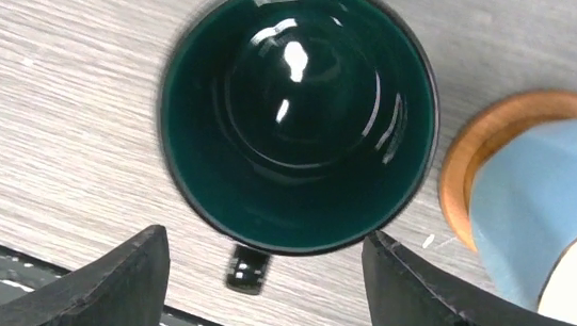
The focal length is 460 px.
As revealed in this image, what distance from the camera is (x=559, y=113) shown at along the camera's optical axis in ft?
0.710

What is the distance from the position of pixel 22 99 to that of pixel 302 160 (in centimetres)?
16.3

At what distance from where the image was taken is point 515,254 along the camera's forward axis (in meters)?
0.147

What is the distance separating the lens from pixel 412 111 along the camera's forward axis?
0.484 feet

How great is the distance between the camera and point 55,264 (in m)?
0.276

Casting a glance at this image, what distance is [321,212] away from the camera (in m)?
0.168

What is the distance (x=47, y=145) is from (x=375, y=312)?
20.9cm

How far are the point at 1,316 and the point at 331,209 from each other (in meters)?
0.113

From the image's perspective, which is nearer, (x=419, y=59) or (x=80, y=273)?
(x=80, y=273)

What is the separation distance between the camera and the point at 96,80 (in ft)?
0.791

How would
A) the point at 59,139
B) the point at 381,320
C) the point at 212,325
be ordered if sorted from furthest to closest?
the point at 212,325
the point at 59,139
the point at 381,320

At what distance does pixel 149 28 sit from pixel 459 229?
0.615ft

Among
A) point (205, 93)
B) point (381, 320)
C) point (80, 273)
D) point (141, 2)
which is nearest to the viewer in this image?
point (80, 273)

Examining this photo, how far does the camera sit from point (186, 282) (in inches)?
10.63

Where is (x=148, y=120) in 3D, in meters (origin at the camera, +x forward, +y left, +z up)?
(0.245, 0.074, 0.022)

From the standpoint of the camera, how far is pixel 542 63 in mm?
218

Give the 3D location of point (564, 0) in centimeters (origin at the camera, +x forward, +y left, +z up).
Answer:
(21.0, -12.2, 7.2)

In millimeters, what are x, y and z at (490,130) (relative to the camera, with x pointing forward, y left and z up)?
(223, -96, 15)

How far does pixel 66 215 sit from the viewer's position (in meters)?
0.265

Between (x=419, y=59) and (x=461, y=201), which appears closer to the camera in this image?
(x=419, y=59)

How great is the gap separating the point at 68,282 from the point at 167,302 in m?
0.190

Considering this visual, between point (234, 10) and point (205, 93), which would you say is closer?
point (234, 10)

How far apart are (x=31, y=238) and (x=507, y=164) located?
0.261 metres
